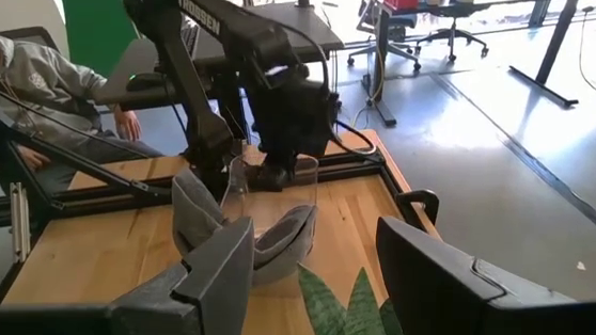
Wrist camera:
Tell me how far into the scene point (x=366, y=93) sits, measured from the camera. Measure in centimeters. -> Approximately 313.2 centimeters.
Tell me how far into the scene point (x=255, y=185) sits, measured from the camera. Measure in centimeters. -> Approximately 53.4 centimeters.
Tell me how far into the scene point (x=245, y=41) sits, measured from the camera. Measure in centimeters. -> Approximately 42.9 centimeters.
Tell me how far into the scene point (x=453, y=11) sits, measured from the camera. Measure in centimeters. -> Approximately 229.3 centimeters.
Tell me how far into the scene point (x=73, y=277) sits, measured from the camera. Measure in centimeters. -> Approximately 59.7 centimeters.
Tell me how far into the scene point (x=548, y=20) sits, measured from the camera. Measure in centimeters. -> Approximately 403.3 centimeters.
